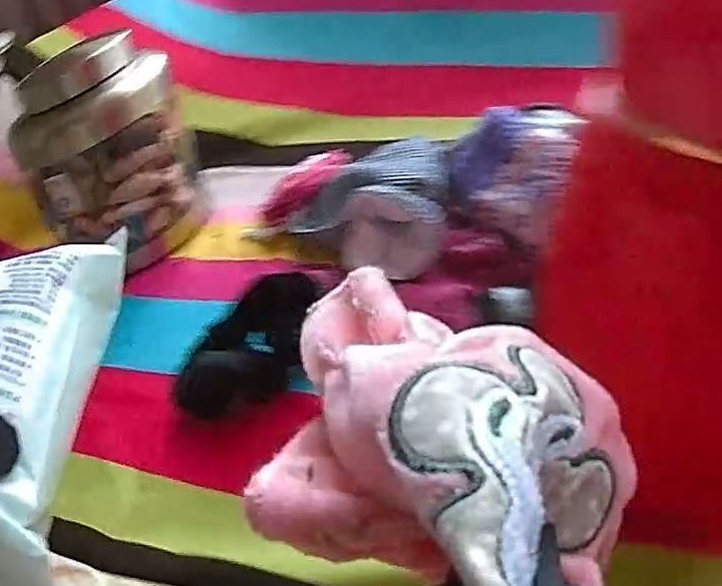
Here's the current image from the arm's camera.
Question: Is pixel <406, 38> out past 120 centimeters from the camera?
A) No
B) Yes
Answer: A

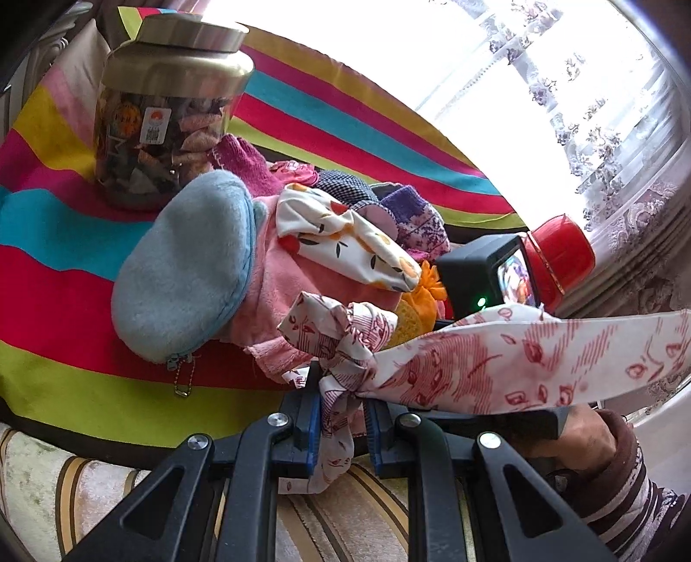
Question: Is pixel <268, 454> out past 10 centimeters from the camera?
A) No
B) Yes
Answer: A

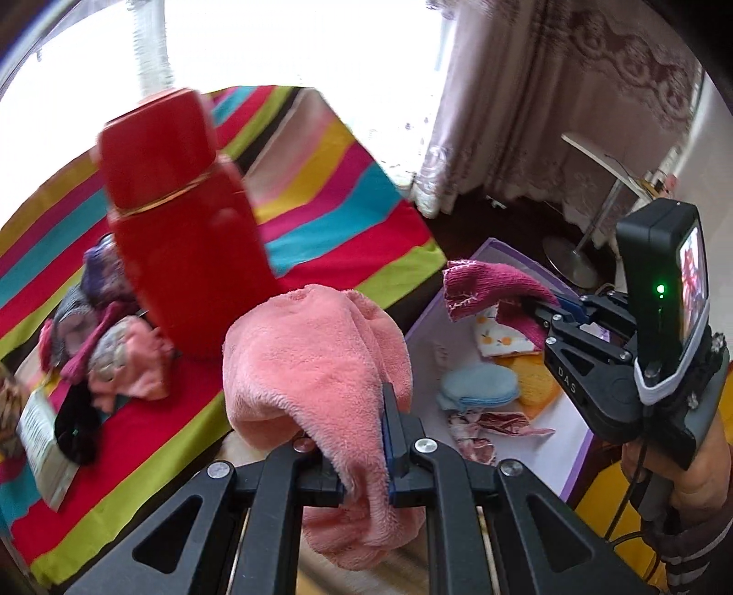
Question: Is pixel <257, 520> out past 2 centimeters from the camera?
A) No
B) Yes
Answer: B

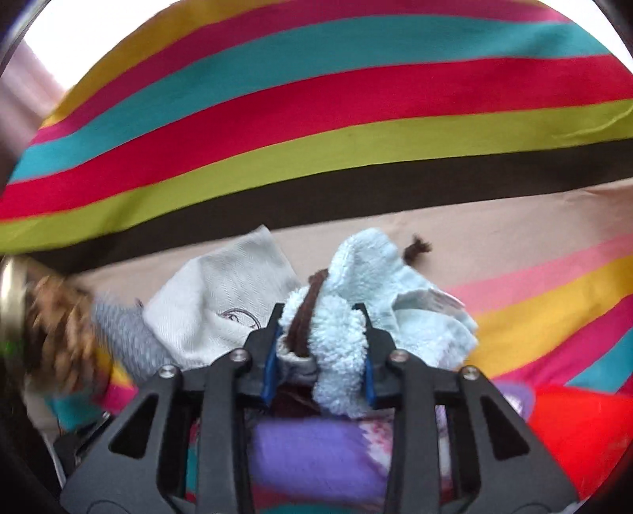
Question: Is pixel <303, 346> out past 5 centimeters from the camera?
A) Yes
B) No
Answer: A

